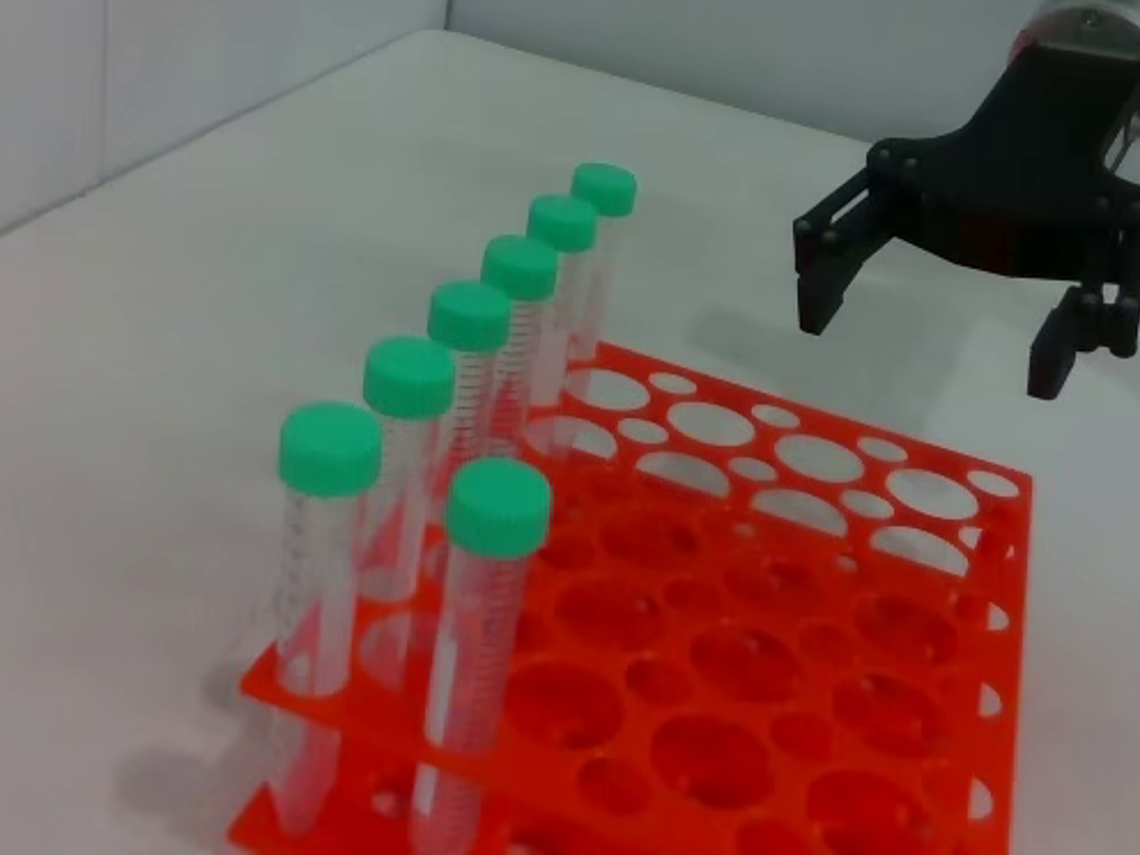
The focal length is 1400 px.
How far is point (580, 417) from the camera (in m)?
0.436
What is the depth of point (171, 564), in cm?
41.9
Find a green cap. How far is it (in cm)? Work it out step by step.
Pixel: (497, 497)
Endpoints: (448, 499), (548, 516)
Size in the image = sqrt((548 - 448)**2 + (516 - 499)**2) = 101 px
Actual size ~ 2.0 cm
Depth = focal length * actual size / size in the image = 1400 * 2.0 / 101 = 27.7 cm
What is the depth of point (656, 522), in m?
0.402
